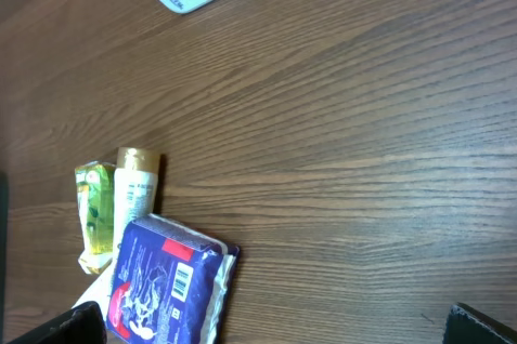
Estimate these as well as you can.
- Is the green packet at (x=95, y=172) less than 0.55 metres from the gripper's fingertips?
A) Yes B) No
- A
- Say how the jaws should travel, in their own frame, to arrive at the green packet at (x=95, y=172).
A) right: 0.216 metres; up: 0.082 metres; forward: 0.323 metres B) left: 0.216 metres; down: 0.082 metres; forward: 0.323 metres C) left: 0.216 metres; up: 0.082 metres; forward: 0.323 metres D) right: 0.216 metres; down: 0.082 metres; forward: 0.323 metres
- B
